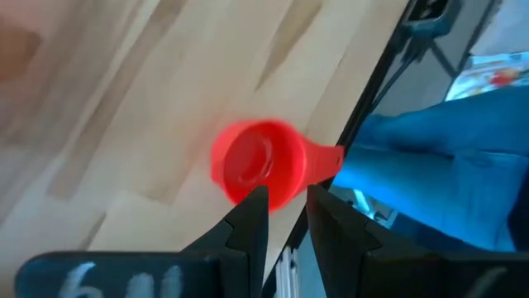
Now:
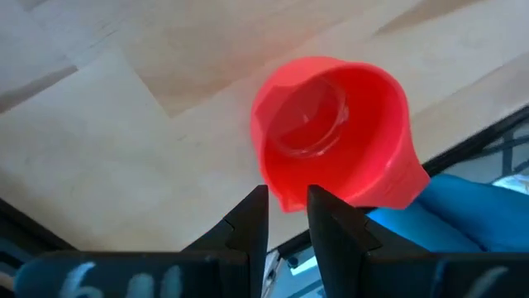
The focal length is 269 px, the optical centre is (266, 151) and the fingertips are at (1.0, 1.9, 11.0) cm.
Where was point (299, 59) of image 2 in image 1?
[223, 131]
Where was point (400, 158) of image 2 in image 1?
[308, 154]
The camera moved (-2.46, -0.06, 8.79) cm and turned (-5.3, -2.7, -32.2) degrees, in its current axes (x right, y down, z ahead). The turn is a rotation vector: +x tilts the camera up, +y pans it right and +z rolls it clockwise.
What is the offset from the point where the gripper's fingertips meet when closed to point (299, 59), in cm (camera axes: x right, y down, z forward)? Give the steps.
Same point in image 1: (223, 131)
Lens distortion: small
With the camera's turn undone = (223, 131) rotated by (5.3, 2.7, 32.2) degrees = (259, 91)
Shift in x = 259 - 299 = -40 px
Pixels from centre = 259 - 266 = -7 px
Depth = (focal length · move right - pixels from centre · move ahead) / shift = (269 · (-2.46) - (-7) · 8.79) / (-40) = (-661.74 - (-61.53)) / (-40) = -600.21 / (-40) = 15.0 cm
Right of the camera = (x - centre x) · depth / focal length = (299 - 266) · 15.0 / 269 = 1.8 cm
Down from the camera = (y - centre y) · depth / focal length = (59 - 151) · 15.0 / 269 = -5.1 cm
Offset = (right, down, depth) - fingertips = (1.8, -5.1, 15.0) - (1.0, 1.9, 11.0) = (0.8, -7.0, 4.0) cm
Would the fingertips close on that exact spot? no
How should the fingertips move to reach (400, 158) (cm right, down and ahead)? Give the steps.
Same point in image 1: (308, 154)
Lens distortion: small
With the camera's turn undone = (308, 154) rotated by (5.3, 2.7, 32.2) degrees = (319, 156)
Shift in x = 319 - 400 = -81 px
Pixels from centre = 319 - 266 = 53 px
Depth = (focal length · move right - pixels from centre · move ahead) / shift = (269 · (-2.46) - 53 · 8.79) / (-81) = (-661.74 - 465.87) / (-81) = -1127.61 / (-81) = 13.9 cm
Right of the camera = (x - centre x) · depth / focal length = (400 - 266) · 13.9 / 269 = 6.9 cm
Down from the camera = (y - centre y) · depth / focal length = (158 - 151) · 13.9 / 269 = 0.4 cm
Offset = (right, down, depth) - fingertips = (6.9, 0.4, 13.9) - (1.0, 1.9, 11.0) = (5.9, -1.5, 2.9) cm
Would the fingertips close on that exact spot? no
